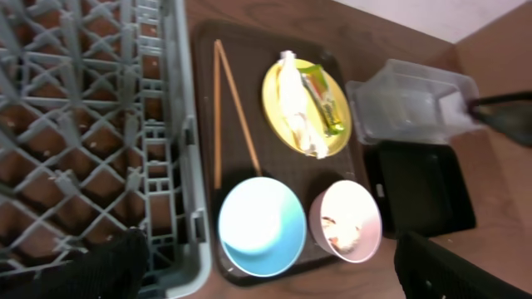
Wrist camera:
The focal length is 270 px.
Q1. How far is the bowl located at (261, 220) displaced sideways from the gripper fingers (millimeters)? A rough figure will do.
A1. 9 millimetres to the left

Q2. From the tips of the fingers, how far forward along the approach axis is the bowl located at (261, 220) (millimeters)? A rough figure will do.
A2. 225 millimetres

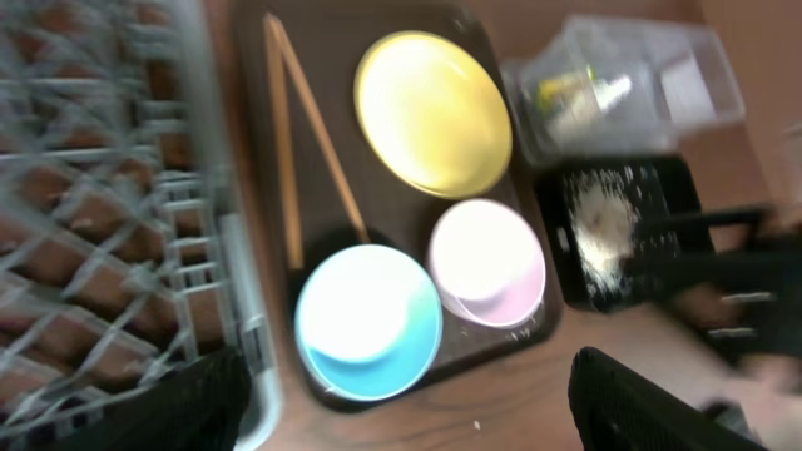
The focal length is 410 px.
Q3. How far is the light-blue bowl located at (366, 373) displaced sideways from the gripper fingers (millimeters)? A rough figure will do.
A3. 31 millimetres to the left

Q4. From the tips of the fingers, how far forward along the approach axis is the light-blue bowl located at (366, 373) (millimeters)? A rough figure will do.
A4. 182 millimetres

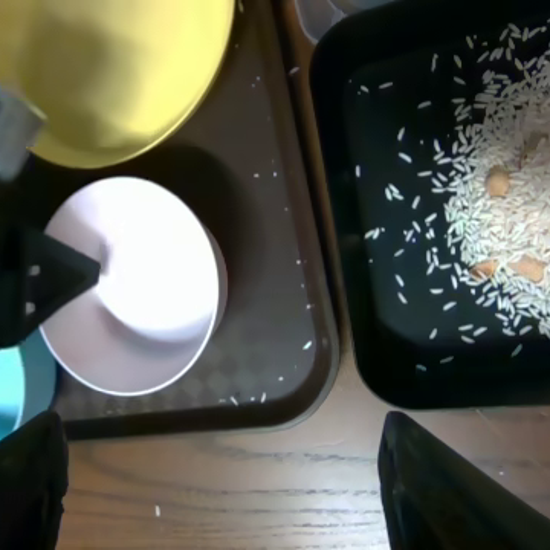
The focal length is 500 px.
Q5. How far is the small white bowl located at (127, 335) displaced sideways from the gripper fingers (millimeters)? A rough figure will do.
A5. 58 millimetres to the left

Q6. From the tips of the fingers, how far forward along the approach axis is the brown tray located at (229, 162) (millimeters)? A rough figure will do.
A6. 222 millimetres

